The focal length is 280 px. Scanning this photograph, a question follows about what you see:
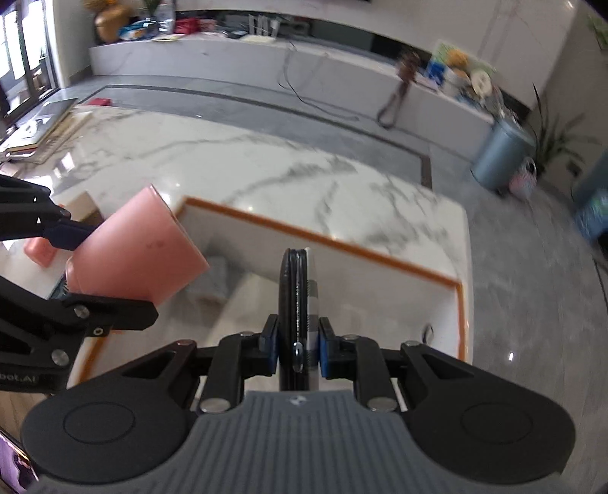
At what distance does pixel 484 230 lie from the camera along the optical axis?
1118 mm

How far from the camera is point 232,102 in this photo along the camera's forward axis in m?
1.424

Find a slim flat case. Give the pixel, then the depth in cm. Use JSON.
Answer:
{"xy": [298, 300], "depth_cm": 11.7}

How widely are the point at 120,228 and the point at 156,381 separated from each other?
3.74 inches

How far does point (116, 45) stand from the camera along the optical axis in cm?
144.8

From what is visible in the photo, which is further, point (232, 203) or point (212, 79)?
point (212, 79)

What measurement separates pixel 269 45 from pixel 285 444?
1799 millimetres

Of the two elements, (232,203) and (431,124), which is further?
(431,124)

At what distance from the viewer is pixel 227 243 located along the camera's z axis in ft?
0.986

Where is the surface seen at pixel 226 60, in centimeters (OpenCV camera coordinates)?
(-46.5, -123.7, 145.3)

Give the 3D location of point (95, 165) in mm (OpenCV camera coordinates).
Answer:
(-408, -180, 441)

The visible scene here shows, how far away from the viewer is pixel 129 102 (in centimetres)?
139.4

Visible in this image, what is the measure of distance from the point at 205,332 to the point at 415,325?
250 millimetres

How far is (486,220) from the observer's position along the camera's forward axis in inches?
45.99

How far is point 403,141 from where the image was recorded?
4.682 ft

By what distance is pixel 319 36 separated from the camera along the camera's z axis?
142.5 centimetres

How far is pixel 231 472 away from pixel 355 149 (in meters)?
1.403

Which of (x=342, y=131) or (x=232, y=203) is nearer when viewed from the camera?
(x=232, y=203)
